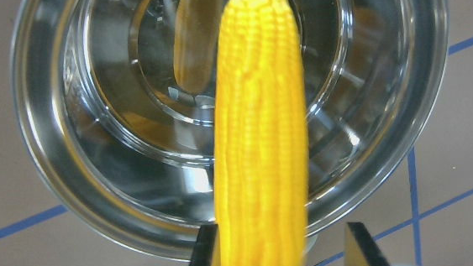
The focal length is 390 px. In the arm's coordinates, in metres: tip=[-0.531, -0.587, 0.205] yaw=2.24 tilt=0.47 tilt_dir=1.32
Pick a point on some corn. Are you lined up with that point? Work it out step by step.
Corn: pixel (260, 124)
Spot straight below the gripper: (238, 159)
Error right in the image ≈ 0.014 m
Error up in the image ≈ 0.017 m
Image right, in the arm's axes = (cos(yaw), sin(yaw)) = (cos(2.24), sin(2.24)) = (-0.620, 0.784)
Image up, in the arm's axes = (-sin(yaw), cos(yaw)) = (-0.784, -0.620)
Move = error right × image right + error up × image up = 0.014 × (-0.620, 0.784) + 0.017 × (-0.784, -0.620) = (-0.022, 0.000) m
Goal = tip + move = (-0.531, -0.587) + (-0.022, 0.000) = (-0.553, -0.587) m
Distance to move = √((-0.022)² + 0.000²) = 0.022 m
Lined up (within 0.02 m)? 0.022 ≥ 0.02, so no
